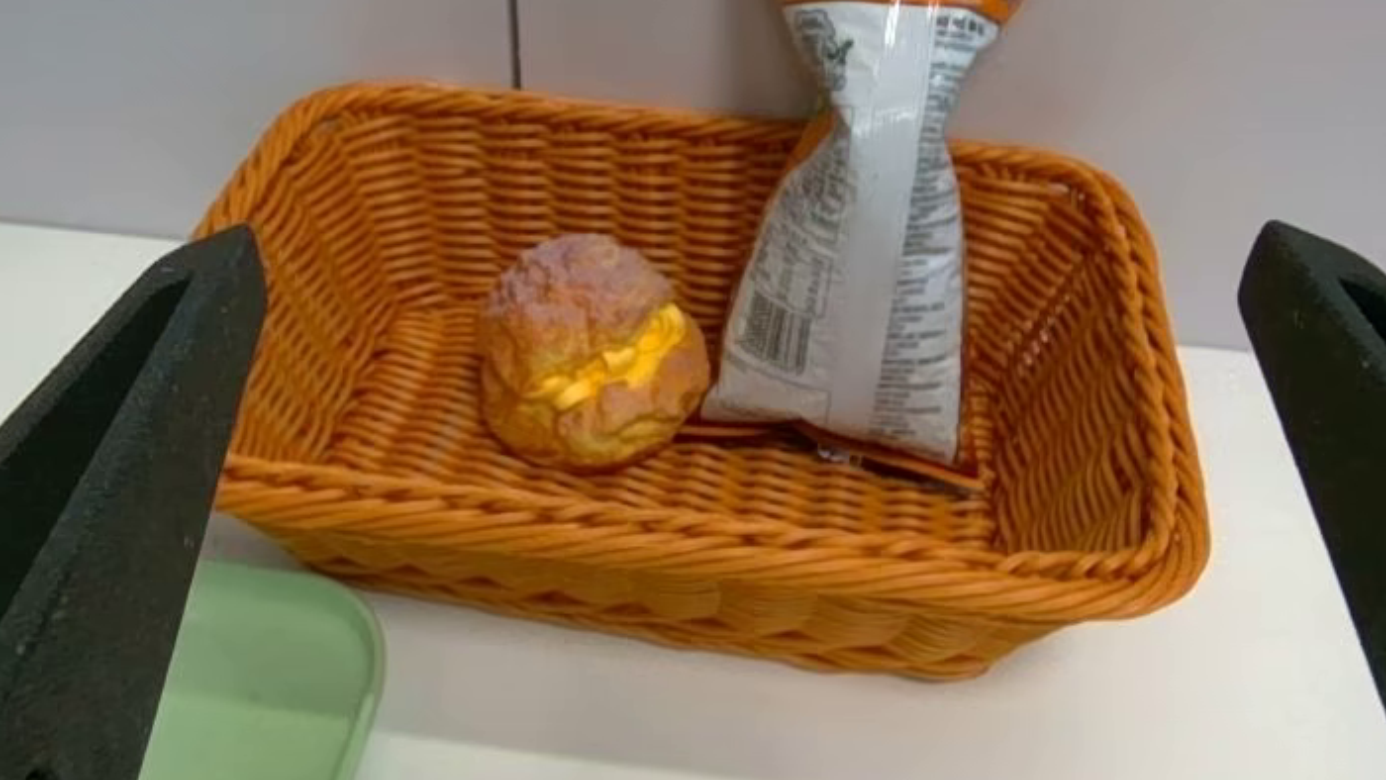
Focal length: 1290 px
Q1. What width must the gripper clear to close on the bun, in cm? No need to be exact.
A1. 8 cm

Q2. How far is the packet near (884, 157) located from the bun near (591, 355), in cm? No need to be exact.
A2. 11 cm

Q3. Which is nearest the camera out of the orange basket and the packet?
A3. the orange basket

